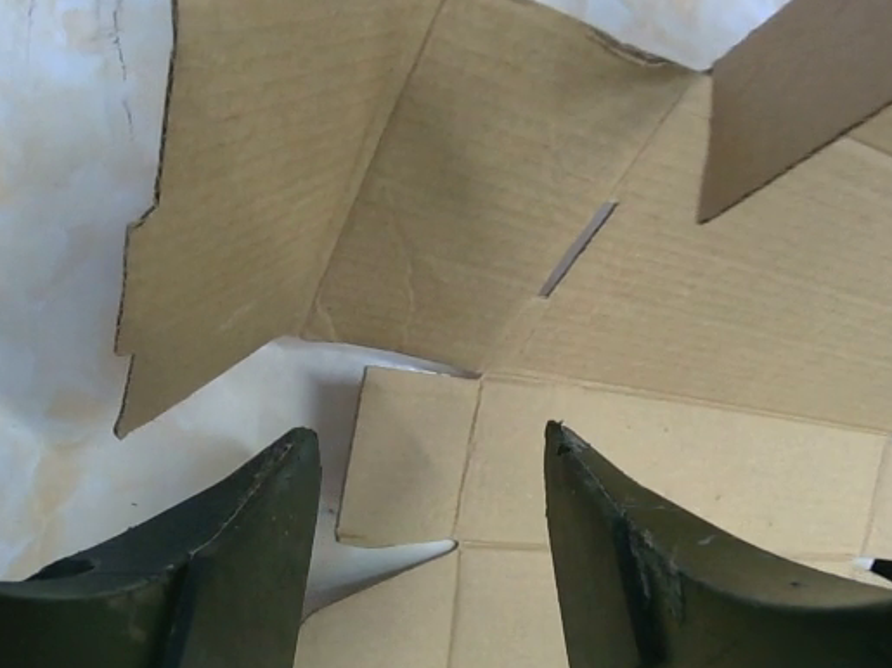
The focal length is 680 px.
How far is it, along the gripper's heading, from the fingertips to the paper box located at (693, 324)?
Answer:
~46 millimetres
Which direction and how far sideways to align the fingertips with the paper box located at (693, 324)?
Answer:
right: 73 millimetres
